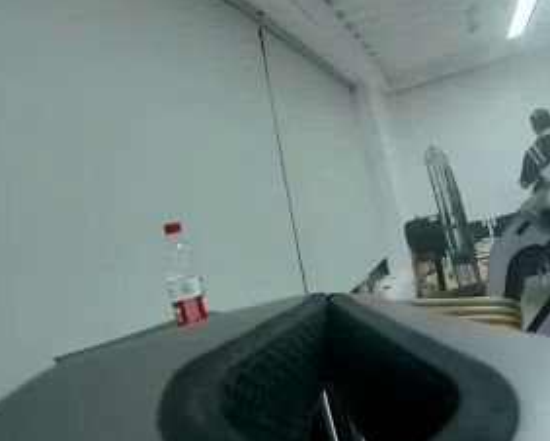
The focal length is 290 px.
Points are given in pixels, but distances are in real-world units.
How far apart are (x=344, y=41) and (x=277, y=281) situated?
1889 millimetres

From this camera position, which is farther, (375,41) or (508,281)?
(375,41)

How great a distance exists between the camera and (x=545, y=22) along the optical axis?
5.615 feet

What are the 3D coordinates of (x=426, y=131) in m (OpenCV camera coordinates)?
(1.664, -0.941, 2.855)

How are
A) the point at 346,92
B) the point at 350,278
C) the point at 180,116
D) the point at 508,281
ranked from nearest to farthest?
the point at 508,281 < the point at 180,116 < the point at 350,278 < the point at 346,92

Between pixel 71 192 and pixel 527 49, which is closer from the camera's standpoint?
pixel 71 192

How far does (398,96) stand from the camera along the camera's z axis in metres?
2.974

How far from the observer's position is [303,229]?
160.5 centimetres

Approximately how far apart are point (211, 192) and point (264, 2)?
1.162m

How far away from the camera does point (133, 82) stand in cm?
92.0

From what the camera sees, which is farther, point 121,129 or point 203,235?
point 203,235

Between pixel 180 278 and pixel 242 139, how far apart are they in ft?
3.034

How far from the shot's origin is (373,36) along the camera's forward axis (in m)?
2.124

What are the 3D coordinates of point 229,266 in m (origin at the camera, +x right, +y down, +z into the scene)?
(-0.180, 0.181, 1.192)

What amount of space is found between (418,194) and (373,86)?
1.277 m

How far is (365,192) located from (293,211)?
3.638 feet

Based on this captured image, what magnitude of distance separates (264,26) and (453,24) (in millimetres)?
1796

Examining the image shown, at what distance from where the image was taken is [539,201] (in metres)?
0.190

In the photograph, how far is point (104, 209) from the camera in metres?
0.838

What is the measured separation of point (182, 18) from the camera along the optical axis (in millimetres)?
1086

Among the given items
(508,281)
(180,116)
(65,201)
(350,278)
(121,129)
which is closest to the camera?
(508,281)

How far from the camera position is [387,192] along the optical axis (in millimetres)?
2523

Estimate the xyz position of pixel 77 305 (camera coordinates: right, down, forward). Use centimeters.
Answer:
(-53.0, 24.4, 75.5)
